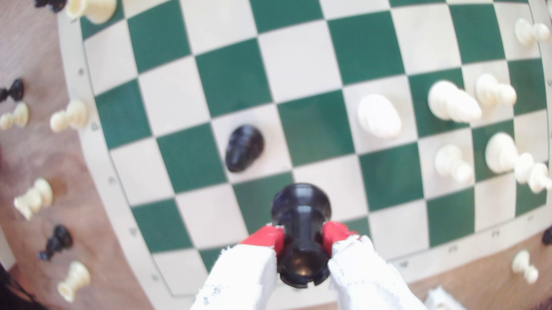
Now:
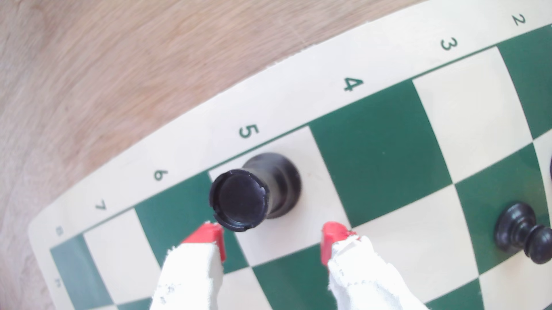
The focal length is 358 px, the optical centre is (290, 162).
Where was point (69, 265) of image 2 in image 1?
out of view
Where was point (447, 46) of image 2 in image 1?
out of view
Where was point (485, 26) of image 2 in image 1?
out of view
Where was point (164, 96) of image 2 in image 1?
out of view
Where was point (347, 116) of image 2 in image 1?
out of view
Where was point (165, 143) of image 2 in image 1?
out of view
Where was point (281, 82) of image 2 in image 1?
out of view
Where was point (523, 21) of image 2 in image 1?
out of view
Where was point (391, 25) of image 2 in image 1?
out of view
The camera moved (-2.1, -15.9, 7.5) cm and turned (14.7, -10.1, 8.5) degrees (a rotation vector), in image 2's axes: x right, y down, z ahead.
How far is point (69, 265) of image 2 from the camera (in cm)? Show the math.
Same point in image 1: out of view, so can't triangulate
Depth ≈ 14.1 cm
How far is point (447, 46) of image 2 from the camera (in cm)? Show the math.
Same point in image 1: out of view, so can't triangulate
Depth ≈ 10.6 cm
